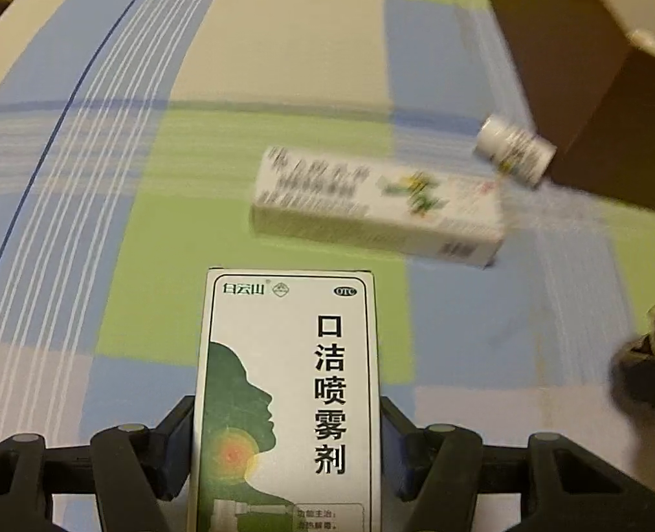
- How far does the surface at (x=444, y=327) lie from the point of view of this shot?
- ~232 mm
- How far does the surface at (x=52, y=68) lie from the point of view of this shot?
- ~303 mm
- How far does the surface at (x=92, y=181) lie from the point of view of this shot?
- ~255 mm
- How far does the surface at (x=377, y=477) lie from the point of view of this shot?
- ~125 mm
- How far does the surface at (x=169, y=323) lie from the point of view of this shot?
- ~216 mm
